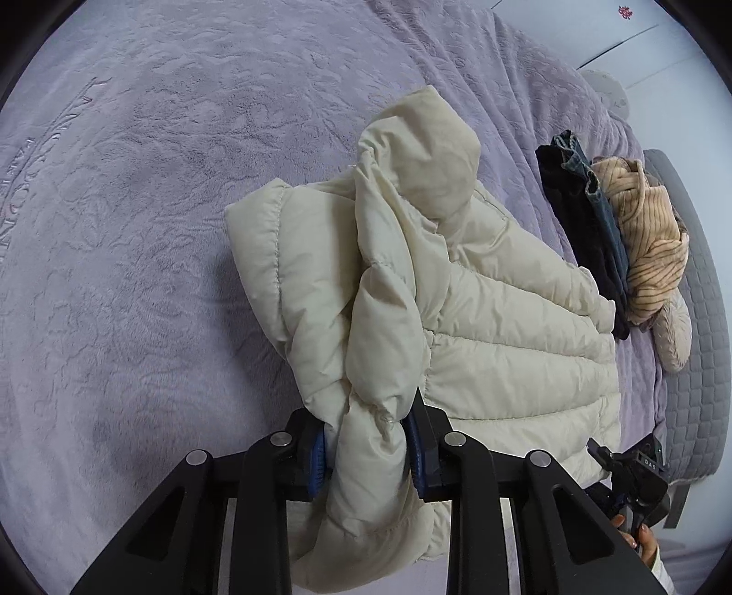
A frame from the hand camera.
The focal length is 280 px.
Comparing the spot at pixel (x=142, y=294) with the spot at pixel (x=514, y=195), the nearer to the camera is the spot at pixel (x=142, y=294).
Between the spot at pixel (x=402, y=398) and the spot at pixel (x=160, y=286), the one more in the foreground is the spot at pixel (x=402, y=398).
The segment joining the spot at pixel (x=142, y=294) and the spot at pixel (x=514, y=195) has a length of 37 cm.
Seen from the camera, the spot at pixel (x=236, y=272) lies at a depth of 14 cm.
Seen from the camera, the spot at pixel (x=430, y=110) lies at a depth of 10 cm.
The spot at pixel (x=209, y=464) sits 6 cm from the camera.
